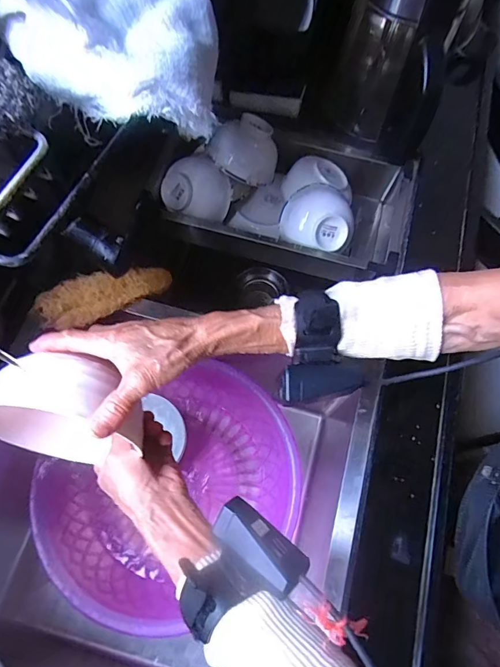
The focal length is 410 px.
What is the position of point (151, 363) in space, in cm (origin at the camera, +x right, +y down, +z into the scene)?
(-7.5, 2.4, 31.4)

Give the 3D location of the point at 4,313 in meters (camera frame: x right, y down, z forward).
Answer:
(-0.306, -0.022, 0.517)

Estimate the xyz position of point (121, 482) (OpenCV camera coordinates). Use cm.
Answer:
(-11.3, 13.2, 35.6)

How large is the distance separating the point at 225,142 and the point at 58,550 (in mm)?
596

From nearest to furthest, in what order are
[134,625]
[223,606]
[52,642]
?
1. [223,606]
2. [134,625]
3. [52,642]

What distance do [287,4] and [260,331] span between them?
0.51 m

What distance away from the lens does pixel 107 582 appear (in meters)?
0.53

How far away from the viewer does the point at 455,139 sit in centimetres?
82.1

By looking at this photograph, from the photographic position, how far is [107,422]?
0.996 feet

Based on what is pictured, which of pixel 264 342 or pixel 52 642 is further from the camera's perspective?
pixel 52 642

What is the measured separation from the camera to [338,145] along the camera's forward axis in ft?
2.19

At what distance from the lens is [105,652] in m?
0.55

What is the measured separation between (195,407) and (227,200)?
0.33 meters

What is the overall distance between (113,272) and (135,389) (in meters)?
0.20

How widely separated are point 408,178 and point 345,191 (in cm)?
10.2

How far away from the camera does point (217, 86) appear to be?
656 millimetres

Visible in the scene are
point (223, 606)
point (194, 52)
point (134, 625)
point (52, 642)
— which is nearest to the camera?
point (223, 606)

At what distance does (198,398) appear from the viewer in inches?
26.23

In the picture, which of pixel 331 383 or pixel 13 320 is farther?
pixel 13 320

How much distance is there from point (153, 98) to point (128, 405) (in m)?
0.23

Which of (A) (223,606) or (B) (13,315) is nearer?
(A) (223,606)

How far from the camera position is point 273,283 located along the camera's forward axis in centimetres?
81.4

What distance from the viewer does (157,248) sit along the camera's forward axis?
0.66 m
